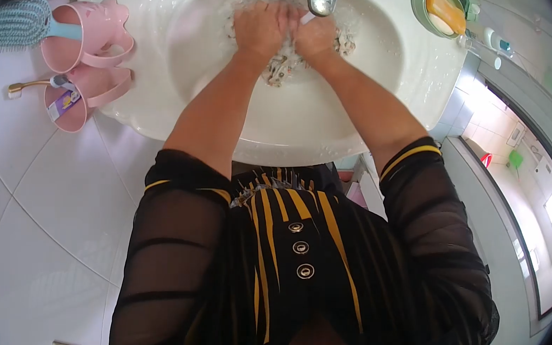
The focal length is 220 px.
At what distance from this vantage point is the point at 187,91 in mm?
325

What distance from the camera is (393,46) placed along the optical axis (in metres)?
0.30

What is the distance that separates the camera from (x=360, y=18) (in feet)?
1.01

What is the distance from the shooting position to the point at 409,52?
0.954 ft

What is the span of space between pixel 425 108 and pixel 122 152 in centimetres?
72.3

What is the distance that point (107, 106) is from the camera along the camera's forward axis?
0.954 ft

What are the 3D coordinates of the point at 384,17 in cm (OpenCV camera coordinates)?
(18.7, -25.3, 25.6)

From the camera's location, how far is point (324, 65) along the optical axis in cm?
31.8

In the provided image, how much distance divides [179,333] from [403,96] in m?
0.48

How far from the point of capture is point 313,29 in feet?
0.97

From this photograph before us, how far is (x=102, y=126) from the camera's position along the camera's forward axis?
1.131 ft

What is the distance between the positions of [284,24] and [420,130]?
26.5cm

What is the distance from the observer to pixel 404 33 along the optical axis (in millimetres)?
265

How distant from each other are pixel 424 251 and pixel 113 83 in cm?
45.6

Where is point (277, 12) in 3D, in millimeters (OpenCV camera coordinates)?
(7, -263, 284)

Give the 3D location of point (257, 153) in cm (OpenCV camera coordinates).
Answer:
(-3.4, -3.6, 40.3)
